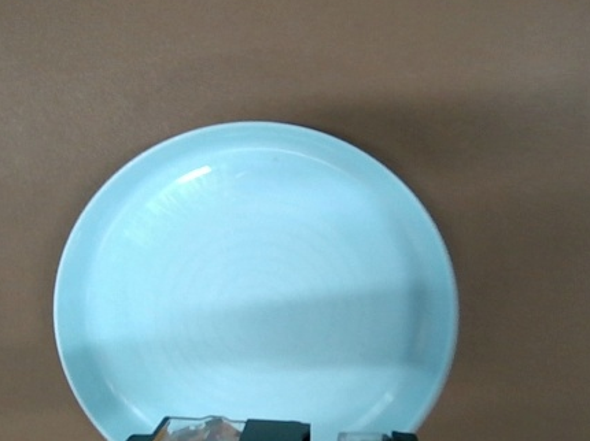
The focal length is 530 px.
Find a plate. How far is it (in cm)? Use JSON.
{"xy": [254, 273], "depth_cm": 25.0}
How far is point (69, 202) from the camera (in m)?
0.244
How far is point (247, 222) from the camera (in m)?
0.244
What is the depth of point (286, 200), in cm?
24.1
